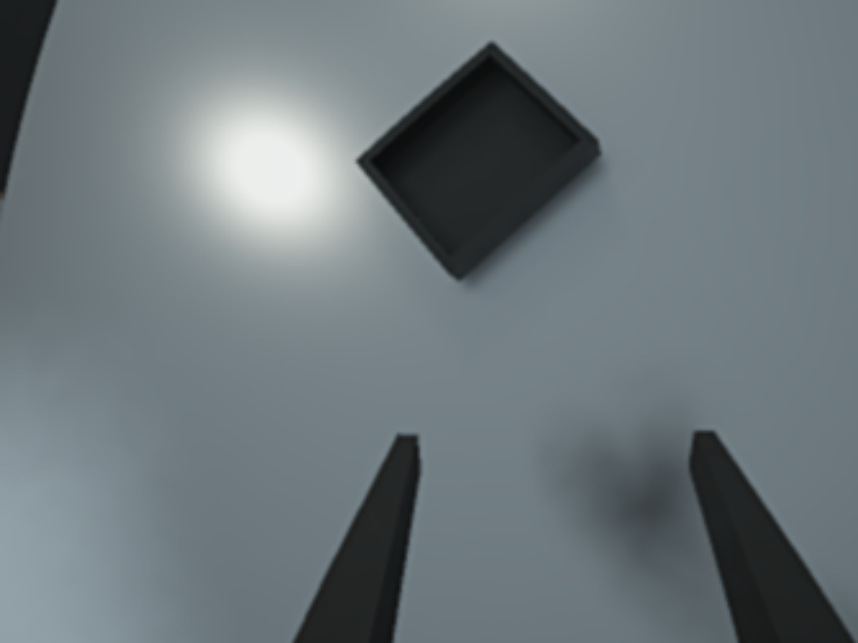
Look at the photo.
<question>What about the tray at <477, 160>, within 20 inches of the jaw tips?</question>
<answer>yes</answer>
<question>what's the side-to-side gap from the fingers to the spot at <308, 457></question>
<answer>4.8 inches left</answer>
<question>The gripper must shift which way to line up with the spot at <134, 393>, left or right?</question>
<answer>left</answer>
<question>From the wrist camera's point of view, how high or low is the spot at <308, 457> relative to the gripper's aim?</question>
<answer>4.6 inches down</answer>
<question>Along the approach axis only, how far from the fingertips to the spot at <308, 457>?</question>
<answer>approximately 5.4 inches</answer>
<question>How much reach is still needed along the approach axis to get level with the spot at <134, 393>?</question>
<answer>approximately 6.8 inches</answer>
